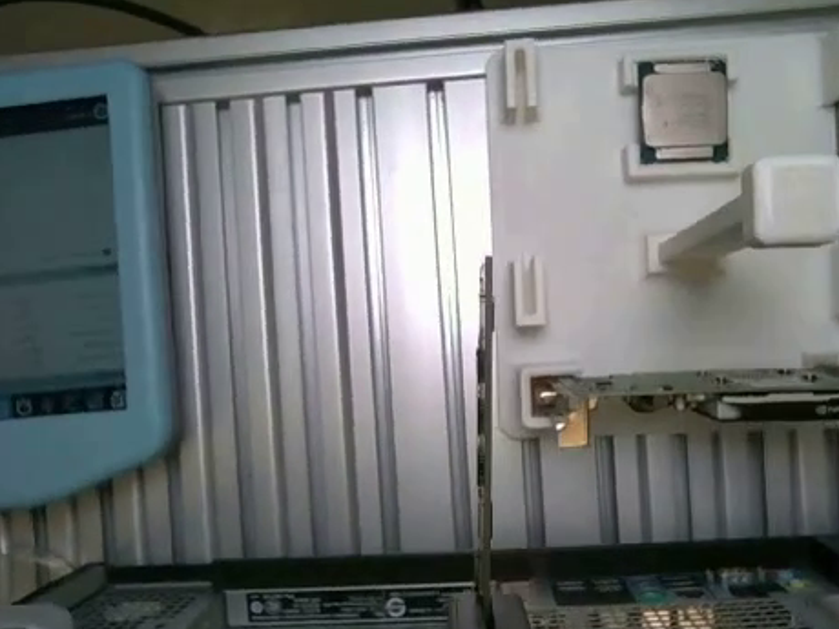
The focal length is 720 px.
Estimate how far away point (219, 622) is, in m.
0.368
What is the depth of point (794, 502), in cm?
38.1
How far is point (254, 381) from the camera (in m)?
0.398
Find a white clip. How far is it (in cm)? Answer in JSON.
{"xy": [520, 64], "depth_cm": 36.6}
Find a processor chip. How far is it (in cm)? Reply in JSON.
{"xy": [683, 93], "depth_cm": 36.4}
